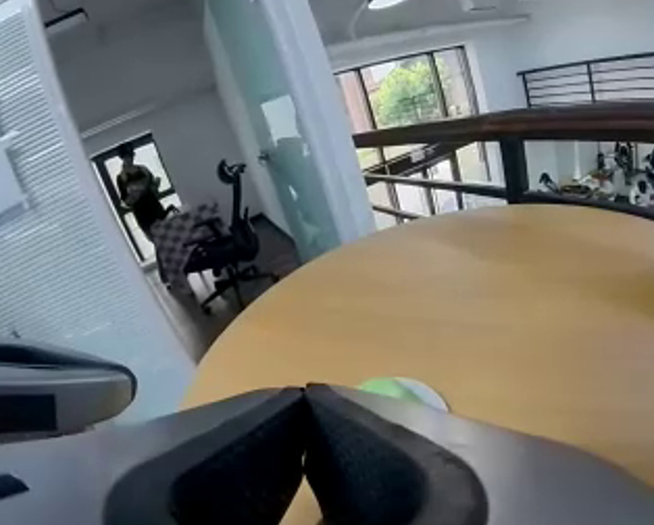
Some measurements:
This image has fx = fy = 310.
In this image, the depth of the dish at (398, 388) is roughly 1.3 ft.
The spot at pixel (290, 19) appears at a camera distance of 3.5 ft.
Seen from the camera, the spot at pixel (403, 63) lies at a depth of 15.7 ft.
